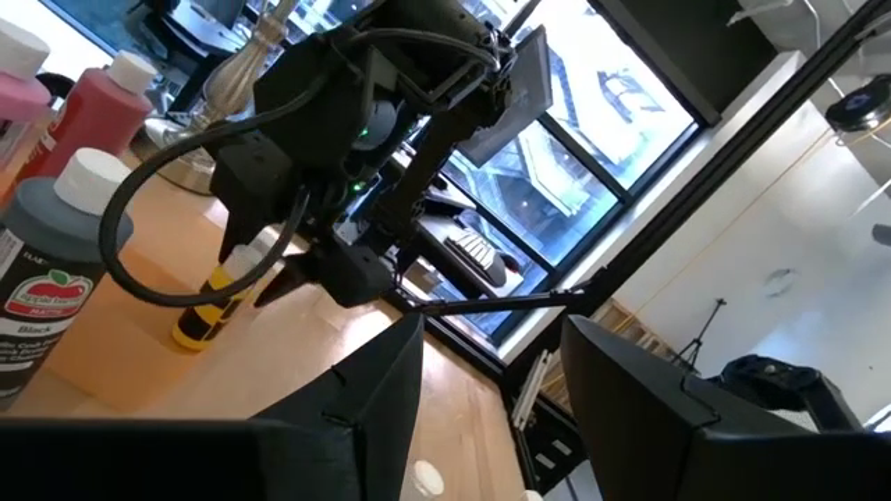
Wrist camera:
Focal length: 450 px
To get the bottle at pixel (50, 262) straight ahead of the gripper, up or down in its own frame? Go down.
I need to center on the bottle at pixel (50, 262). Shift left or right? Left, that's it.
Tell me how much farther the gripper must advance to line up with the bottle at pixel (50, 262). Close to 10.3 centimeters.
